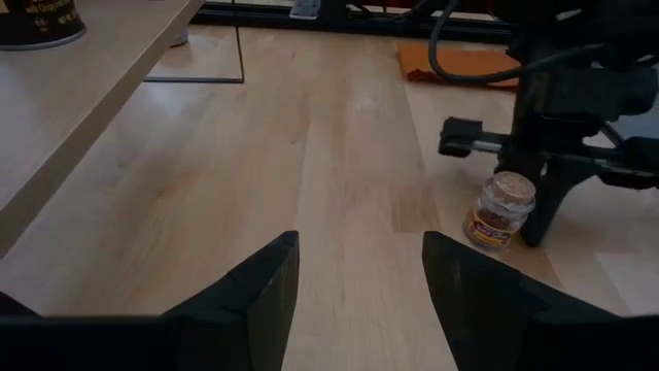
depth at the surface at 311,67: 0.526 m
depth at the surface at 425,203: 0.329 m
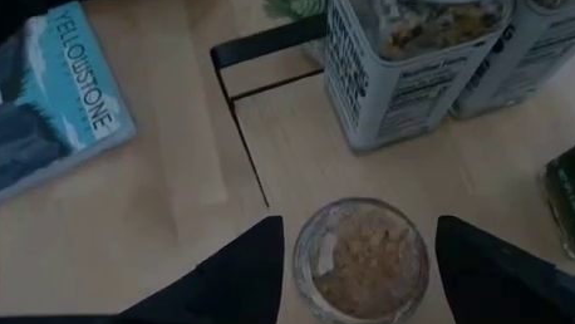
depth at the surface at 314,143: 0.174 m
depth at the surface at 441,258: 0.099 m
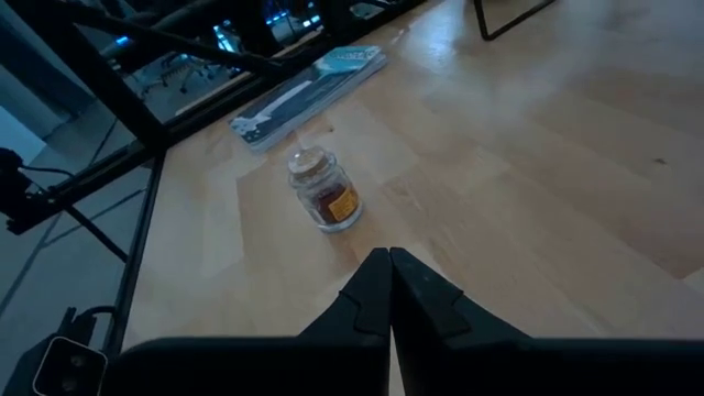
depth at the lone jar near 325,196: 0.261 m
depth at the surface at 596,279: 0.178 m
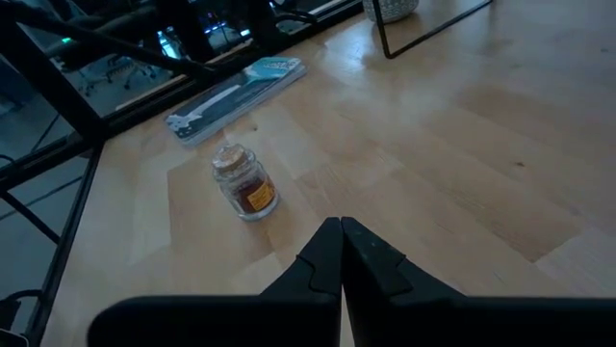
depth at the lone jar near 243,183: 0.255 m
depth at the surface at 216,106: 0.480 m
